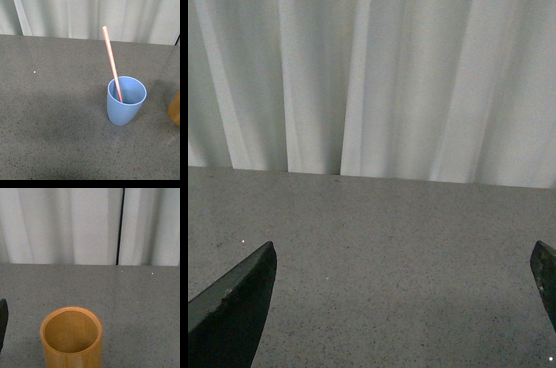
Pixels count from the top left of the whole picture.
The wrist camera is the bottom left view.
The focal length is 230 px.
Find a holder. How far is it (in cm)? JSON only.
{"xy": [71, 346], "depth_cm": 34.1}
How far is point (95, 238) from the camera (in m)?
0.624
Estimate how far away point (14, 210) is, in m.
0.589
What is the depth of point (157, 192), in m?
0.584
